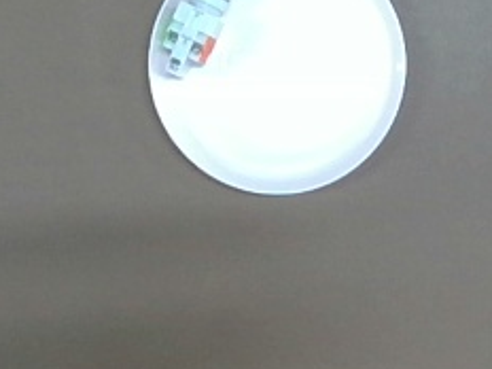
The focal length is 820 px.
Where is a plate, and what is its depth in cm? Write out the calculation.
Position in the image: (293, 96)
Edge pixels: (149, 64), (403, 64)
Apparent span = 403 − 149 = 254 px
Real span ≈ 18.3 cm
Distance = focal length × real span ÷ apparent span = 820 × 18.3 ÷ 254 = 59.1 cm
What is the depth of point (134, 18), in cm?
60.0
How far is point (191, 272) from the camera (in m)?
0.62
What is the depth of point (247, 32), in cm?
59.8
